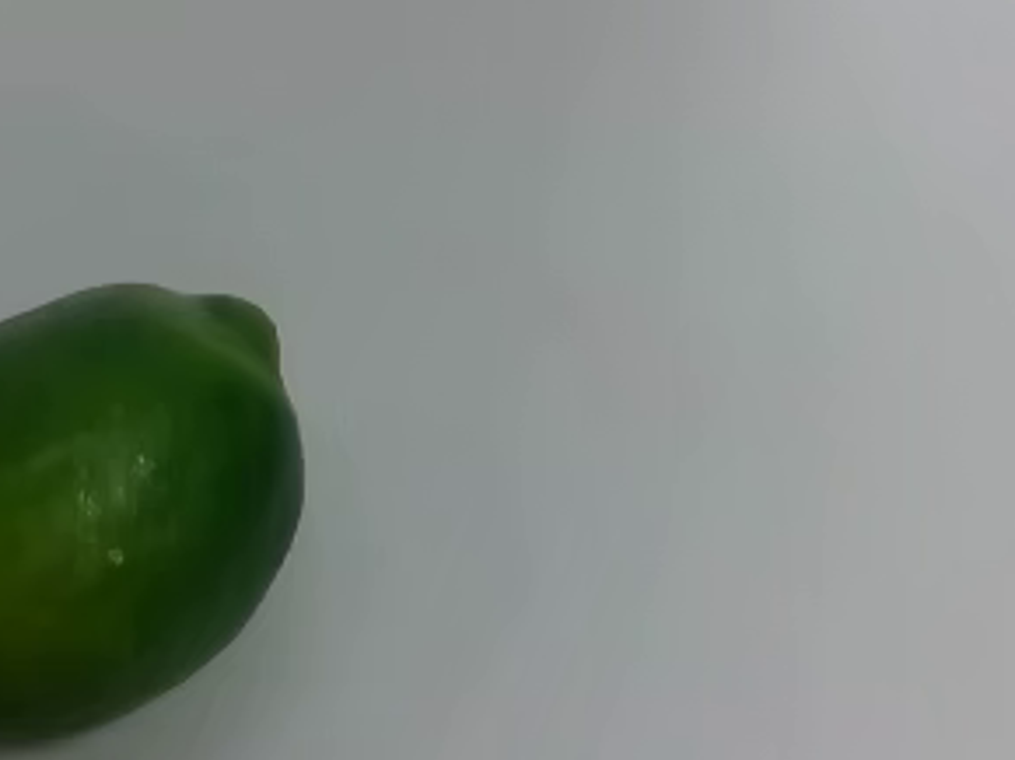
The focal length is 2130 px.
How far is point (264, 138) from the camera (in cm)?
44.9
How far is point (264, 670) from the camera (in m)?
0.385
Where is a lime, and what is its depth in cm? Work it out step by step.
Position in the image: (71, 506)
Edges: (59, 299), (59, 733)
Apparent size = 733 − 299 = 434 px
True size ≈ 7.3 cm
Distance from the camera = focal length × true size ÷ apparent size = 2130 × 7.3 ÷ 434 = 35.8 cm
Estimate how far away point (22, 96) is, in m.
0.454
